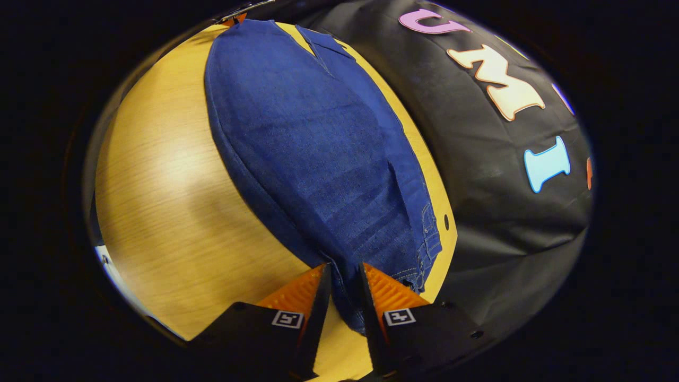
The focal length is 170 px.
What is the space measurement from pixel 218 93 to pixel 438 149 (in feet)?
1.881

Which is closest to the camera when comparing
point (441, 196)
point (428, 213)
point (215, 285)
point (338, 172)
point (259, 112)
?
point (215, 285)

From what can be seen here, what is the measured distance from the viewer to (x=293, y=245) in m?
0.128

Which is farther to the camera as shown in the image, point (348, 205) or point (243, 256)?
point (348, 205)

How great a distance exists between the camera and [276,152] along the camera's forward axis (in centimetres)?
12.8

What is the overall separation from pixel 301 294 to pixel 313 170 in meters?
0.115

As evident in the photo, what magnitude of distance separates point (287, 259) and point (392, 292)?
0.275ft

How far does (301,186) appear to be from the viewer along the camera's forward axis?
13.9 centimetres

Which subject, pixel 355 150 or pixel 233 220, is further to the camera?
pixel 355 150

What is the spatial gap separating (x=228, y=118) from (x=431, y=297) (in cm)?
50.4

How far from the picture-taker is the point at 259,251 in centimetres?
10.9

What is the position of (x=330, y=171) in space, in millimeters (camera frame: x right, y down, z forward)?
(-9, -27, 164)

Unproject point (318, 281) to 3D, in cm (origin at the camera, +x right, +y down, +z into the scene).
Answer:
(-1.6, 6.9, 10.4)

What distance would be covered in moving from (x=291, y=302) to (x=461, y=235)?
765 millimetres

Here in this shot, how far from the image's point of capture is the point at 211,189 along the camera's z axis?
9.4 centimetres

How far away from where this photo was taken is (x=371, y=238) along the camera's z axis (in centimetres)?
18.1

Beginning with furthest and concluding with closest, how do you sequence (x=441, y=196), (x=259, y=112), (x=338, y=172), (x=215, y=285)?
1. (x=441, y=196)
2. (x=338, y=172)
3. (x=259, y=112)
4. (x=215, y=285)

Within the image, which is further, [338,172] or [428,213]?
[428,213]

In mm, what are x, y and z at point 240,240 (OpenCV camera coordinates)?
(-71, 37, 102)

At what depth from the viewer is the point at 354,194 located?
0.181 meters

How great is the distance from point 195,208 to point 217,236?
28mm

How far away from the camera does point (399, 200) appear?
22.4 centimetres

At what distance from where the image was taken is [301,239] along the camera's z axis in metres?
0.132
